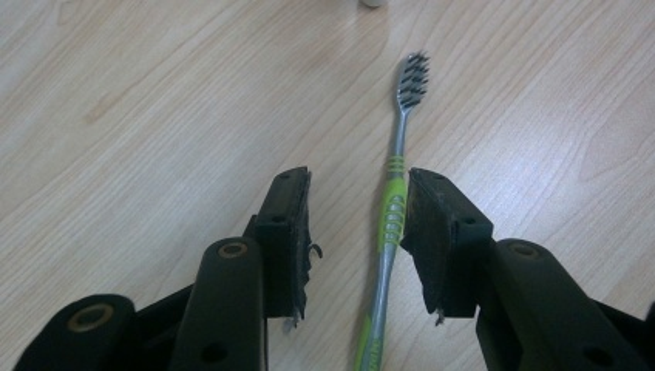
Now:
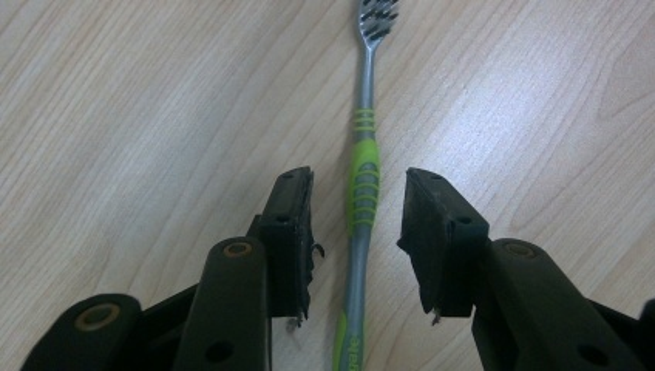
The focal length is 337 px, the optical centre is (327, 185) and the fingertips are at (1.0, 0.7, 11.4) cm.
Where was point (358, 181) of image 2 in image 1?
[388, 209]
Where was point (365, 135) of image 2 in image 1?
[396, 175]
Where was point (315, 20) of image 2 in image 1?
[365, 90]
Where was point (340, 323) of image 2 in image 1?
[364, 328]
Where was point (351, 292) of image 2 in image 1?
[375, 301]
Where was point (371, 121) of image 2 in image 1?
[401, 165]
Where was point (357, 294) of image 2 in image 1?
[381, 302]
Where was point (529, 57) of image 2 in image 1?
[524, 130]
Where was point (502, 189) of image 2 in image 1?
[503, 228]
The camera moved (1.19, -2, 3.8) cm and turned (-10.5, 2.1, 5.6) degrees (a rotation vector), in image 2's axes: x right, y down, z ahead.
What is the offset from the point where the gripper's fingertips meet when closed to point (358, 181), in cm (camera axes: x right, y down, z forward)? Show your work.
Same point in image 1: (388, 209)
Lens distortion: small
Corrected for the turn = (388, 209) rotated by (10.5, -2.1, -5.6) degrees = (375, 142)
Disparity in y = 142 − 181 = -39 px
Pixels from centre = 142 − 185 = -43 px
Depth = (focal length × move down − pixels from centre × move ahead) / disparity = (337 × (-2) − (-43) × 3.8) / (-39) = (-674 − (-163.4)) / (-39) = -510.6 / (-39) = 13.1 cm
Right of the camera = (x − centre x) × depth / focal length = (358 − 327) × 13.1 / 337 = 1.2 cm
Down from the camera = (y − centre y) × depth / focal length = (181 − 185) × 13.1 / 337 = -0.2 cm
Offset = (right, down, depth) − fingertips = (1.2, -0.2, 13.1) − (1.0, 0.7, 11.4) = (0.2, -0.9, 1.7) cm
Between the fingers? no
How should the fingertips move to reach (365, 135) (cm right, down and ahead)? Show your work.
Same point in image 1: (396, 175)
Lens distortion: small
Corrected for the turn = (396, 175) rotated by (10.5, -2.1, -5.6) degrees = (380, 106)
Disparity in y = 106 − 135 = -29 px
Pixels from centre = 106 − 185 = -79 px
Depth = (focal length × move down − pixels from centre × move ahead) / disparity = (337 × (-2) − (-79) × 3.8) / (-29) = (-674 − (-300.2)) / (-29) = -373.8 / (-29) = 12.9 cm
Right of the camera = (x − centre x) × depth / focal length = (365 − 327) × 12.9 / 337 = 1.5 cm
Down from the camera = (y − centre y) × depth / focal length = (135 − 185) × 12.9 / 337 = -1.9 cm
Offset = (right, down, depth) − fingertips = (1.5, -1.9, 12.9) − (1.0, 0.7, 11.4) = (0.5, -2.6, 1.5) cm
Between the fingers? no
